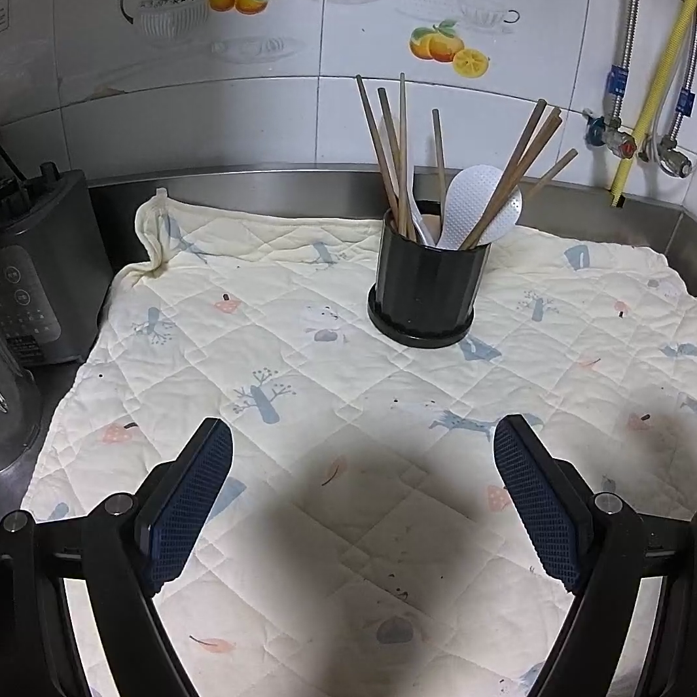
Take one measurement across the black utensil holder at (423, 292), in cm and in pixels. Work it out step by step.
Real size ≈ 9.5 cm
Opposite edges: (376, 275), (474, 296)
Size in pixels = √((474 - 376)² + (296 - 275)²) = 100 px
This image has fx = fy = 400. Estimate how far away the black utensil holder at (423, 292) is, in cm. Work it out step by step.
Depth = focal length · real size / size in pixels = 400 · 9.5 / 100 = 38.0 cm
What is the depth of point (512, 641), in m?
0.182
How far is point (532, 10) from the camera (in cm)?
35.5
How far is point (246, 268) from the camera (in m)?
0.470
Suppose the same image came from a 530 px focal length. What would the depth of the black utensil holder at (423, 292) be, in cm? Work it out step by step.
Depth = focal length · real size / size in pixels = 530 · 9.5 / 100 = 50.4 cm
